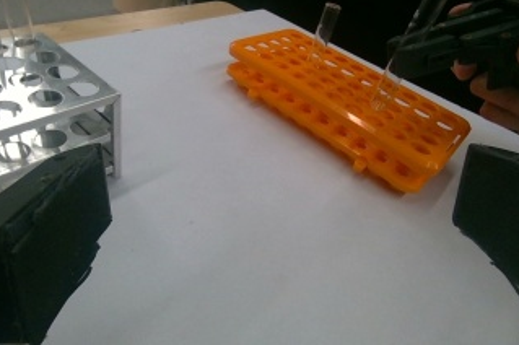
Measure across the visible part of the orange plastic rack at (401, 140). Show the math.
Real size ≈ 24.0 cm
Opposite edges: (231, 44), (444, 163)
Size in the image = √((444 − 231)² + (163 − 44)²) = 244 px
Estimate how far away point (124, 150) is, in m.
0.294
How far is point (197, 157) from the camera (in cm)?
30.8
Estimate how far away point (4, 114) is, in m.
0.189
